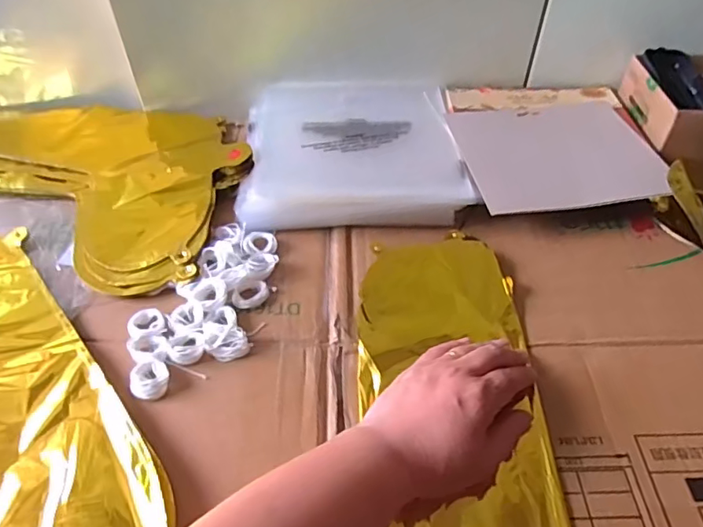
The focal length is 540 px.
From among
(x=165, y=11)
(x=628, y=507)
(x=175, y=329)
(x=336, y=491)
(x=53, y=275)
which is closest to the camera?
(x=336, y=491)

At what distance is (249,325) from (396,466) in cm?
18.3

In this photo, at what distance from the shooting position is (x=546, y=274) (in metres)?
0.48

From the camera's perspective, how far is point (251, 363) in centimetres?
41.7

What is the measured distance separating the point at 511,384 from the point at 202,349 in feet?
0.75

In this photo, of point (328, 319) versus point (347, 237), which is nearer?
point (328, 319)

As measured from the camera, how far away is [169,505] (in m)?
0.33

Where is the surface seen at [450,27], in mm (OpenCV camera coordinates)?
(132, -315, 725)

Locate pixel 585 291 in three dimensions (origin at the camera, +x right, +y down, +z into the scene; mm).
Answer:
(203, 24, 471)

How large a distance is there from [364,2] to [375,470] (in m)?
0.63

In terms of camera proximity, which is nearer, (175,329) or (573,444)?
(573,444)

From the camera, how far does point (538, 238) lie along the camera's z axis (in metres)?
0.51

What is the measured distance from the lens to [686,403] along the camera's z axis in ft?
1.30

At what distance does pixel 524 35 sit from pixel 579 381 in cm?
47.8

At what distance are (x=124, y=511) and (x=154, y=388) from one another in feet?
0.29

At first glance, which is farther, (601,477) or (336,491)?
(601,477)

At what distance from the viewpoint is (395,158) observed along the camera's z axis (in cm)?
56.0

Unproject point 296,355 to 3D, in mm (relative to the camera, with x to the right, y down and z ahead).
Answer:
(-43, 71, 422)

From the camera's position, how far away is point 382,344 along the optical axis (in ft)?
1.42

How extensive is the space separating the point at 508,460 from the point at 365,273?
0.641 ft

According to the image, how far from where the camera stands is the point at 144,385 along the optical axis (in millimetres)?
396

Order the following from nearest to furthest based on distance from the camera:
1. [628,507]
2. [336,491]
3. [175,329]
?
[336,491]
[628,507]
[175,329]

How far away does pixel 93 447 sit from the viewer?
0.36m
